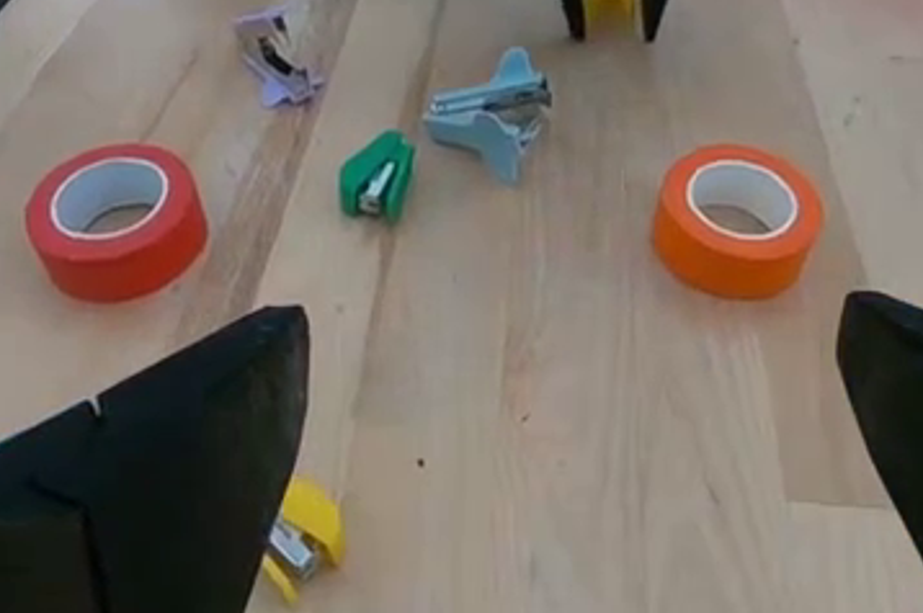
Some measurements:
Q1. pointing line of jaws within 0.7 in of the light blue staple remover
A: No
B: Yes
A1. A

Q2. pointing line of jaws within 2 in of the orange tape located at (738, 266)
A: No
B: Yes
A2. A

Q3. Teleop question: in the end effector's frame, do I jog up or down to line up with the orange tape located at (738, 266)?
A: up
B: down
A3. B

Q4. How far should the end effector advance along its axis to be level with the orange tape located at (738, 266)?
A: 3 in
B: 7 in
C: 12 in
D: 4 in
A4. B

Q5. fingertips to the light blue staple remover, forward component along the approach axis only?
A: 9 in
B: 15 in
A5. A

